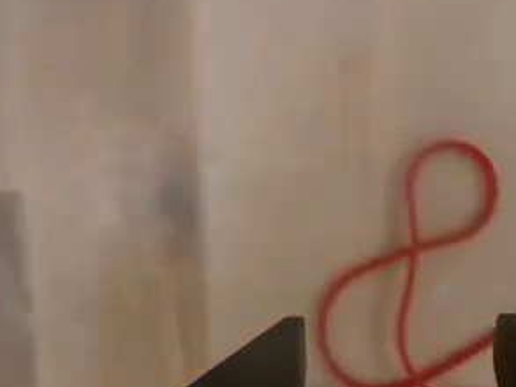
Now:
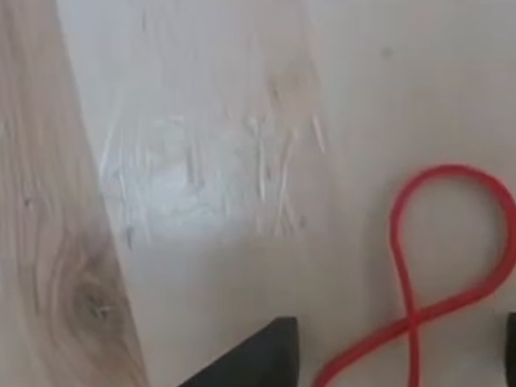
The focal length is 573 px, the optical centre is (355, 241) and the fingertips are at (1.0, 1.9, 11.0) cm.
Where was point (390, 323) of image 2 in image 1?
[395, 249]
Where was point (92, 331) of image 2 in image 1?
[169, 219]
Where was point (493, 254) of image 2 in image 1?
[476, 210]
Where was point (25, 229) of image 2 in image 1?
[131, 136]
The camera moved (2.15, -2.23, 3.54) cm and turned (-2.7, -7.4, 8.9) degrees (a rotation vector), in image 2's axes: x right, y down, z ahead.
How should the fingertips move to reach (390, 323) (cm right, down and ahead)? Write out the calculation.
In image 1: (395, 249)
Lens distortion: small
With the camera's turn undone = (395, 249) rotated by (2.7, 7.4, -8.9) degrees = (469, 210)
Disparity in y = 210 - 323 = -113 px
Pixels from centre = 210 - 241 = -31 px
Depth = (focal length * move down - pixels from centre * move ahead) / disparity = (573 * (-2.23) - (-31) * 3.54) / (-113) = (-1277.79 - (-109.74)) / (-113) = -1168.05 / (-113) = 10.3 cm
Right of the camera = (x - centre x) * depth / focal length = (390 - 355) * 10.3 / 573 = 0.6 cm
Down from the camera = (y - centre y) * depth / focal length = (323 - 241) * 10.3 / 573 = 1.5 cm
From the fingertips = (right, down, depth) - fingertips = (0.6, 1.5, 10.3) - (1.0, 1.9, 11.0) = (-0.4, -0.4, -0.7) cm
Would the fingertips close on that exact spot? yes
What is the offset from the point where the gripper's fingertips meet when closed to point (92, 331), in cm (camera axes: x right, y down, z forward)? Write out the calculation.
In image 1: (169, 219)
Lens distortion: small
With the camera's turn undone = (169, 219) rotated by (2.7, 7.4, -8.9) degrees = (244, 216)
Disparity in x = 244 - 92 = 152 px
Pixels from centre = 244 - 355 = -111 px
Depth = (focal length * move right - pixels from centre * move ahead) / disparity = (573 * 2.15 - (-111) * 3.54) / 152 = (1231.95 - (-392.94)) / 152 = 1624.89 / 152 = 10.7 cm
Right of the camera = (x - centre x) * depth / focal length = (92 - 355) * 10.7 / 573 = -4.9 cm
Down from the camera = (y - centre y) * depth / focal length = (331 - 241) * 10.7 / 573 = 1.7 cm
From the fingertips = (right, down, depth) - fingertips = (-4.9, 1.7, 10.7) - (1.0, 1.9, 11.0) = (-5.9, -0.2, -0.3) cm
Would the fingertips close on that exact spot? no
